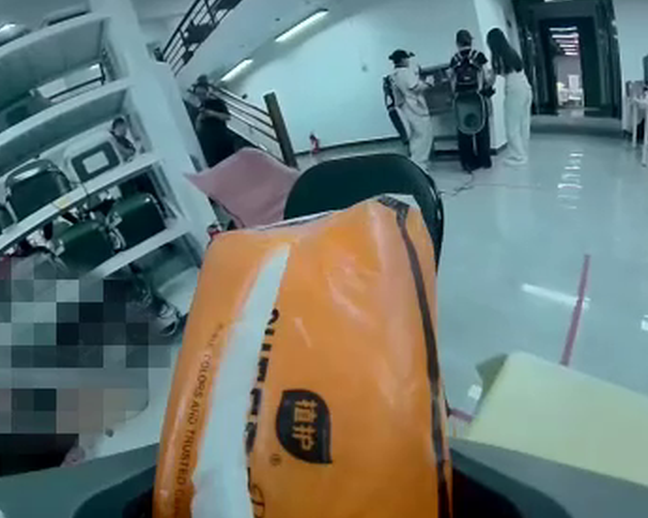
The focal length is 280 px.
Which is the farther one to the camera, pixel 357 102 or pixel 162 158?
pixel 357 102

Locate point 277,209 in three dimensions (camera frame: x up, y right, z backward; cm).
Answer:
(22.6, -21.0, -127.0)

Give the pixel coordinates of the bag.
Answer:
[322,370]

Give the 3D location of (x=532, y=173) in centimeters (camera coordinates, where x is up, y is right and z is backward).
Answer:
(93.0, 213.1, -254.3)

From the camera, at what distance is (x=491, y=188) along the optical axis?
2414 mm

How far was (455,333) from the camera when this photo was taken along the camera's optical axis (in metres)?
1.097

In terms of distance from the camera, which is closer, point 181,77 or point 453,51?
point 453,51

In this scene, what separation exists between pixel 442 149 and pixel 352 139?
67.63 inches

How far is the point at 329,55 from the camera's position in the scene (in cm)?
437.6

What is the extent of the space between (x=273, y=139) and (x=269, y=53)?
2067 millimetres

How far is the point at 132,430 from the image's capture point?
1033 millimetres

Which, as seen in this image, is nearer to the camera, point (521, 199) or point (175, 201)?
point (175, 201)

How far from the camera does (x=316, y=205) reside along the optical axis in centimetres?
67.8

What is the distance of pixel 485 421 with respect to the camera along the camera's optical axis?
1.204 feet

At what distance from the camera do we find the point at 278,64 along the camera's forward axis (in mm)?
5055

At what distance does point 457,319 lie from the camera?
1156 millimetres

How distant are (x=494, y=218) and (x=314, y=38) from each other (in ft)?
14.739

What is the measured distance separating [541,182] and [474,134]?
1.129 m
